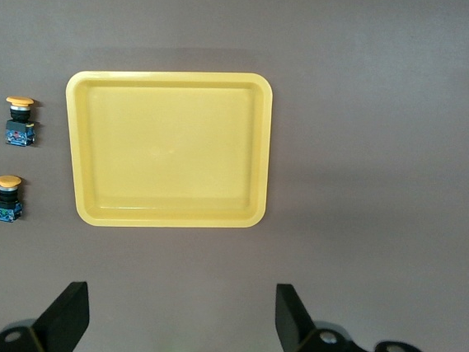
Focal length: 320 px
Along the camera's viewing axis, the yellow tray at pixel (171, 145) is 0.558 m out.
Viewed through the wrist-mounted camera, the yellow tray at pixel (171, 145) is displaced vertically from the gripper's boresight by 0.065 m up.
The yellow tray at pixel (171, 145) lies to the gripper's left.
